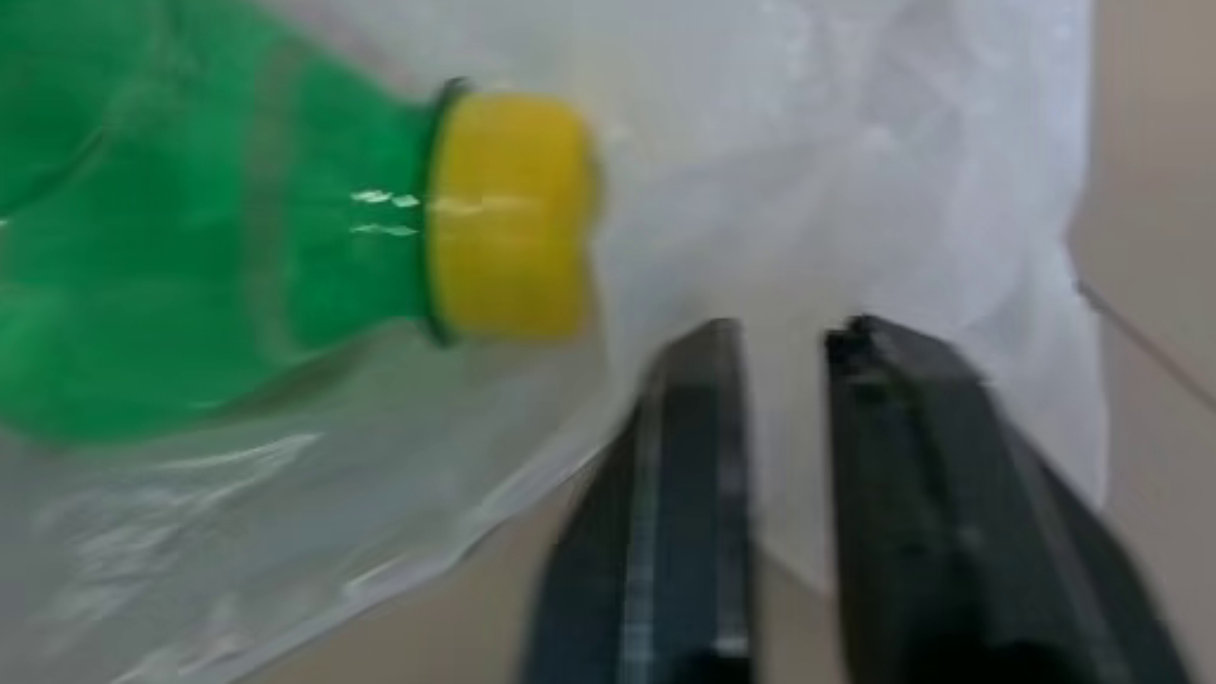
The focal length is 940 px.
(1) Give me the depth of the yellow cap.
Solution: 10 centimeters
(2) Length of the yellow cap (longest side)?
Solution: 3 centimeters
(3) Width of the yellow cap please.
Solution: 2 centimeters
